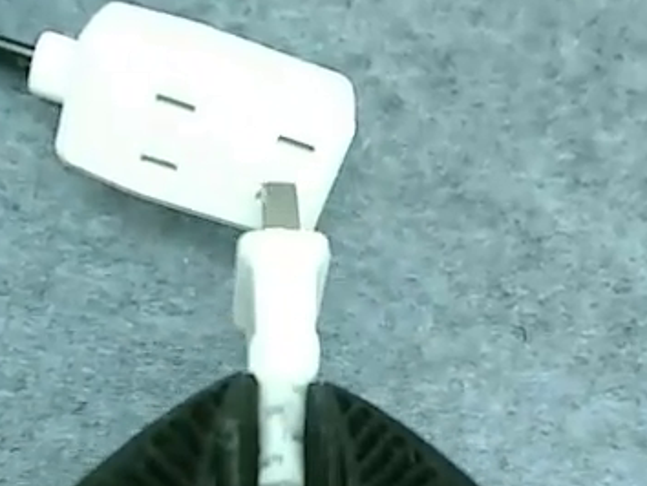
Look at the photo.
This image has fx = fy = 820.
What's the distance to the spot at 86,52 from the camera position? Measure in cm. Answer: The spot at 86,52 sits about 13.8 cm away.
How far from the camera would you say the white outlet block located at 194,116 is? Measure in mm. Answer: The white outlet block located at 194,116 sits about 140 mm away.
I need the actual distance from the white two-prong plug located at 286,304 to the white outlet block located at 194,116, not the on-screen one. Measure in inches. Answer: 1.4 in
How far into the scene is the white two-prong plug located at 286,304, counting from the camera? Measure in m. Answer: Somewhere near 0.134 m.
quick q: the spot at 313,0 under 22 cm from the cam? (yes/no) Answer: Yes.
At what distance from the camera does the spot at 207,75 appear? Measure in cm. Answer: Somewhere near 13.7 cm.
